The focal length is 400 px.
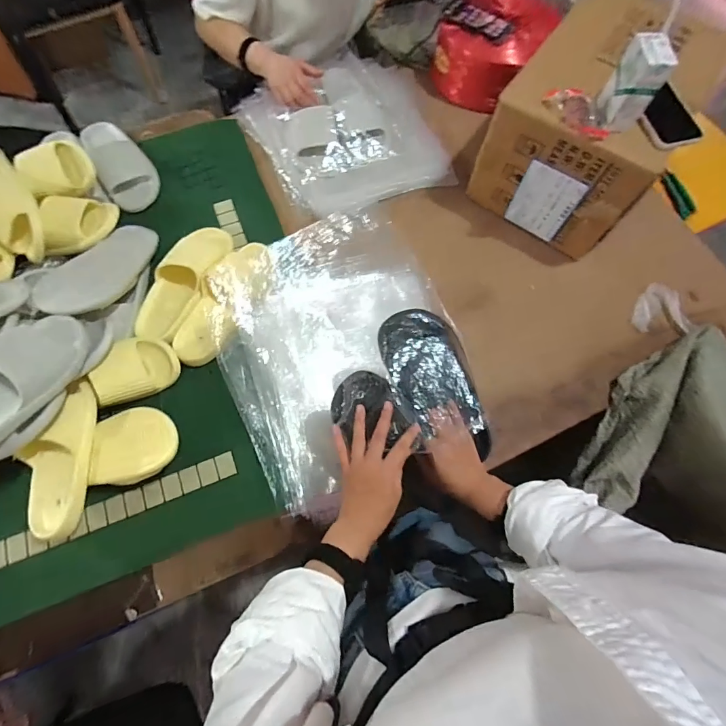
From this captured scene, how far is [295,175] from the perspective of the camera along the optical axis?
2.740 ft

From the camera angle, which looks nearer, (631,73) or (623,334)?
(631,73)

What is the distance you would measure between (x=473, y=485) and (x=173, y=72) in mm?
2085

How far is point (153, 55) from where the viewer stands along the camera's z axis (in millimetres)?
1648

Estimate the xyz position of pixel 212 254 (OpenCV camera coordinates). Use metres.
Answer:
(-0.287, -0.207, 0.762)

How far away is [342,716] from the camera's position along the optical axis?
0.343 metres

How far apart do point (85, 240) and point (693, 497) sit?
1150 millimetres

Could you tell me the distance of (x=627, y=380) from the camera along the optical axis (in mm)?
722

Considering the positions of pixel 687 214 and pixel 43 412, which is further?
pixel 687 214

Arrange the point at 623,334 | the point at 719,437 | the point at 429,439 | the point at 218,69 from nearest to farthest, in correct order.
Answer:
the point at 429,439 < the point at 719,437 < the point at 623,334 < the point at 218,69

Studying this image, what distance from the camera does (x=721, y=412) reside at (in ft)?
2.160

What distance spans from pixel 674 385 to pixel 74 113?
2181mm

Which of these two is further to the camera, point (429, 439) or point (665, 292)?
point (665, 292)

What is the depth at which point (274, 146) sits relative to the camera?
2.834 feet

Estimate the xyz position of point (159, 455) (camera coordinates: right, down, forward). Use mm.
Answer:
(-299, 136, 588)

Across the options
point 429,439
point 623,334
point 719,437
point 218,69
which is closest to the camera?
point 429,439

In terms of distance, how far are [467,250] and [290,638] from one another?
85.8 centimetres

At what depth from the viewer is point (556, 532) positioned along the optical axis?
1.360ft

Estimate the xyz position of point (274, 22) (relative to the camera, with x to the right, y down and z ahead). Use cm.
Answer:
(-19.3, -74.3, 87.2)

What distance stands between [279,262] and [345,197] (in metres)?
0.343

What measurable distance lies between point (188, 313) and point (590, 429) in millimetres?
772

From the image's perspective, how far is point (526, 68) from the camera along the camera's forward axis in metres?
0.658

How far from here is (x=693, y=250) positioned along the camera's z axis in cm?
82.0
